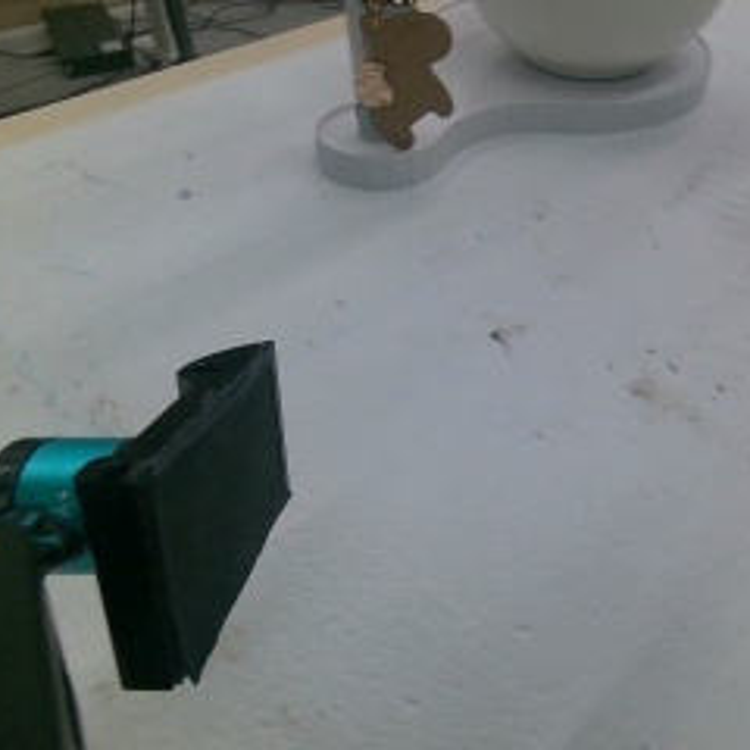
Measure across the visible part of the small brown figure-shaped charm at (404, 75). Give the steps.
Physical size ≈ 3.1 cm
Edges: (357, 75), (435, 75)
Size in pixels = 435 − 357 = 78 px
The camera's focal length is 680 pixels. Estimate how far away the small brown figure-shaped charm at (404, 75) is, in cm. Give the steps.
Depth = focal length × physical size / size in pixels = 680 × 3.1 / 78 = 27.0 cm
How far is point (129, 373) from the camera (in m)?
0.214
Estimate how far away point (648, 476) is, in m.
0.194
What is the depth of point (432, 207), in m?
0.287
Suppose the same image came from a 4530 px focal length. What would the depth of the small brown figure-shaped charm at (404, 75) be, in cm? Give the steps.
Depth = focal length × physical size / size in pixels = 4530 × 3.1 / 78 = 180.0 cm
